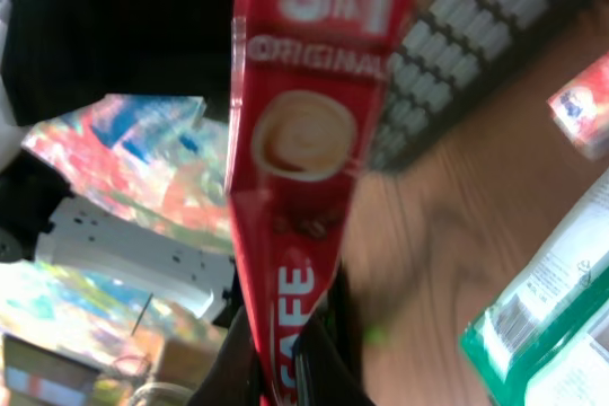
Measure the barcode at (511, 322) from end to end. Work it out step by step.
Real size ~ 3.1 cm
Opposite edges: (500, 309), (528, 341)
Size in the image = sqrt((528 - 500)**2 + (341 - 309)**2) = 43 px
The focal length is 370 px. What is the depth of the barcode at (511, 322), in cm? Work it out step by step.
Distance from the camera = focal length * real size / size in the image = 370 * 3.1 / 43 = 26.7 cm
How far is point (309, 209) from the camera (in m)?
0.072
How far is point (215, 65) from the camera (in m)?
0.145
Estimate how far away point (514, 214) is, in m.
0.316
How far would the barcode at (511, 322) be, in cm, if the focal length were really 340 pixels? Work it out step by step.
Distance from the camera = focal length * real size / size in the image = 340 * 3.1 / 43 = 24.5 cm
